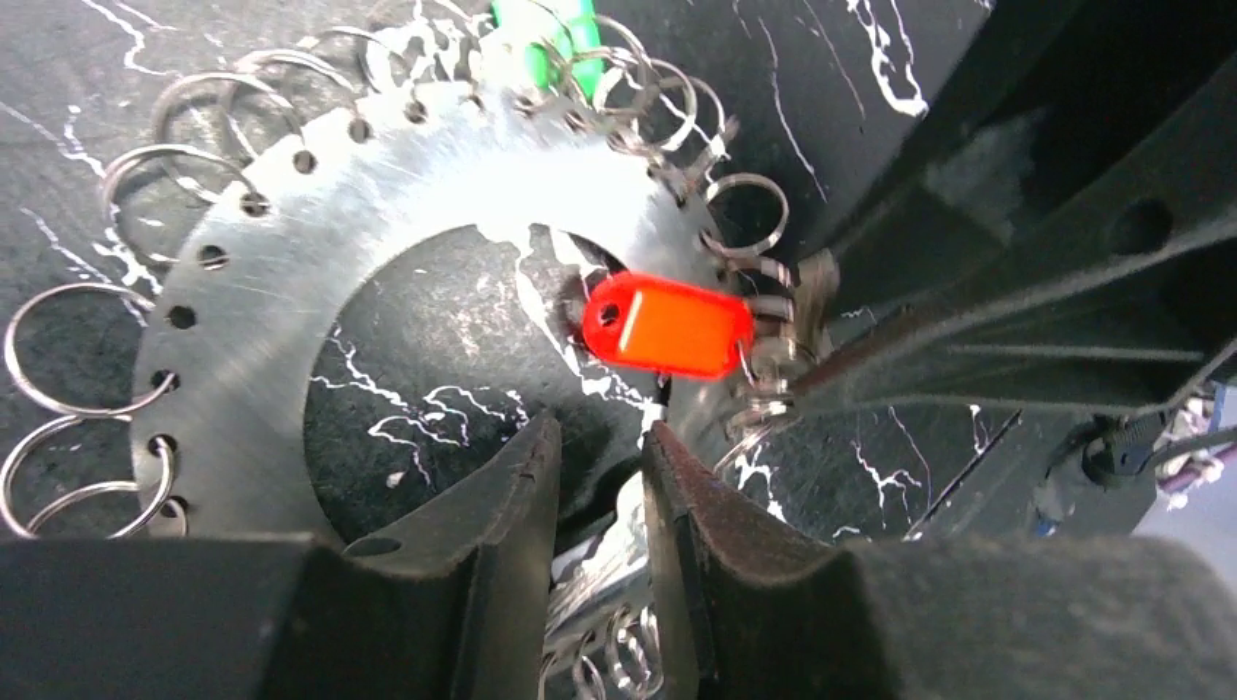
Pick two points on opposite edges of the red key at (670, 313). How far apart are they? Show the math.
True size ≈ 2.2 cm
Endpoints: (660, 370), (676, 281)
Size in the image = sqrt((676 - 660)^2 + (370 - 281)^2) = 90 px
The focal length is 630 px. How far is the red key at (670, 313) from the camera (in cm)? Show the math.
Distance = focal length * true size / size in the image = 630 * 2.2 / 90 = 15.4 cm
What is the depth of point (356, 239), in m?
0.122
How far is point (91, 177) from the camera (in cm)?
10.3
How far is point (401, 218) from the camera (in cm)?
12.6
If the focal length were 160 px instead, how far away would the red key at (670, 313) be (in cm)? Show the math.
Distance = focal length * true size / size in the image = 160 * 2.2 / 90 = 3.9 cm
